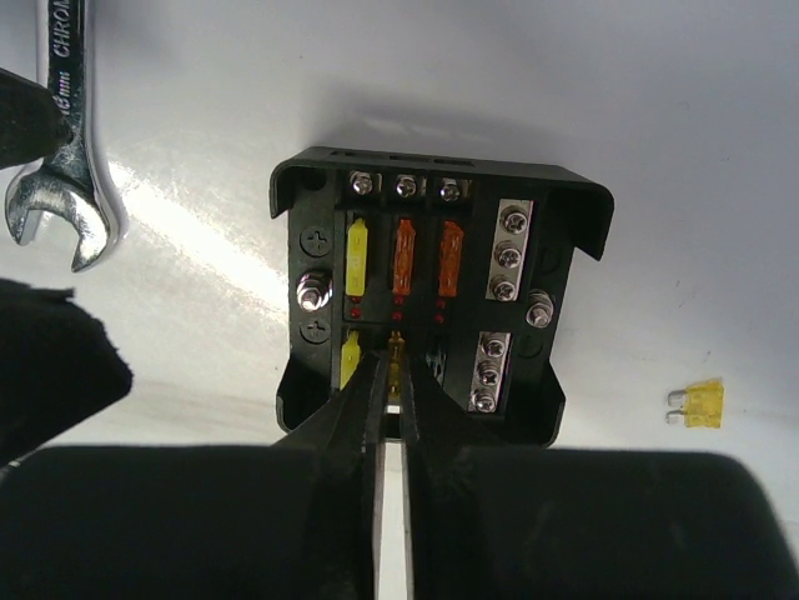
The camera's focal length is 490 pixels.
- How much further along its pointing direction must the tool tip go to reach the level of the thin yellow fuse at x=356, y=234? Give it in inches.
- 0.6 inches.
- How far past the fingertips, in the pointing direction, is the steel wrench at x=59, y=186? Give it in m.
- 0.041 meters.
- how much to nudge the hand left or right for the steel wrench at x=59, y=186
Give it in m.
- Left 0.100 meters.
